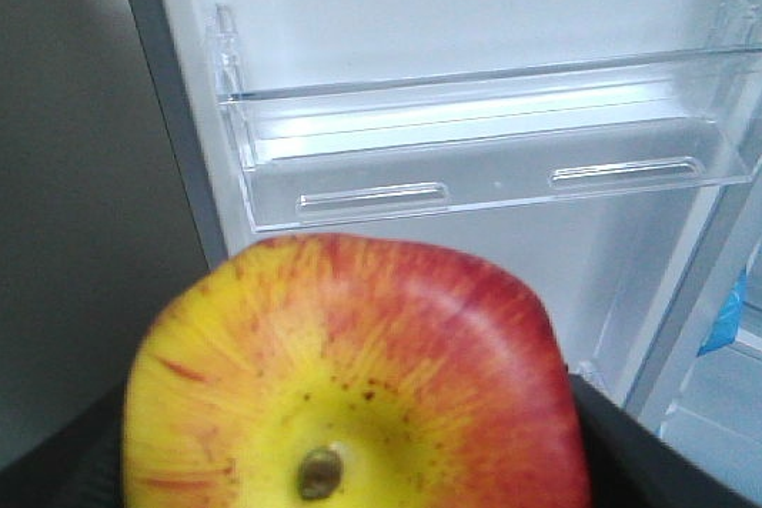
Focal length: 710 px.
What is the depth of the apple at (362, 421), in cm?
9.2
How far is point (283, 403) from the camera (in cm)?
9.0
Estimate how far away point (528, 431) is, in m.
0.090
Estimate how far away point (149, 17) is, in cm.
35.4
